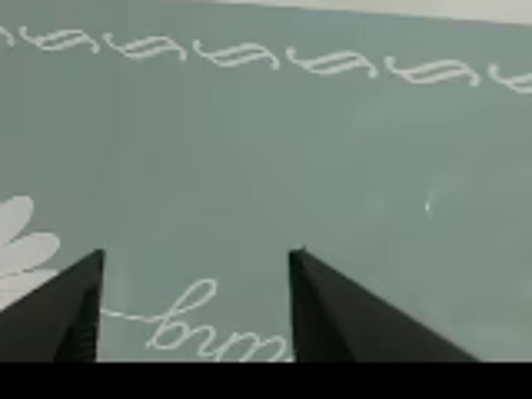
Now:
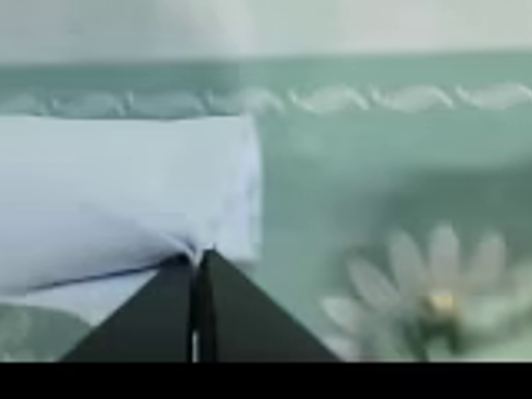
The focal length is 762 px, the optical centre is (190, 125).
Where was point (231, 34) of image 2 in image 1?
out of view
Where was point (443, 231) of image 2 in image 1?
out of view
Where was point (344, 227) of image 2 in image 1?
out of view
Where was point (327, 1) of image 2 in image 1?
out of view
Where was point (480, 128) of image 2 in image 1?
out of view
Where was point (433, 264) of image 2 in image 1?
out of view
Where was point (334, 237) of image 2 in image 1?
out of view
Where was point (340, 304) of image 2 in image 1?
out of view
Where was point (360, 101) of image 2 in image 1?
out of view
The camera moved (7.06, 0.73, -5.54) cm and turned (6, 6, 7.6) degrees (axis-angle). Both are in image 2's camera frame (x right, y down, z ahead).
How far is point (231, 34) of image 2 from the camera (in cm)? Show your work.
Same point in image 1: out of view, so can't triangulate
Depth by eye ≈ 33.4 cm
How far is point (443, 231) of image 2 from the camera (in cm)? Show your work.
Same point in image 1: out of view, so can't triangulate
Depth by eye ≈ 32.9 cm
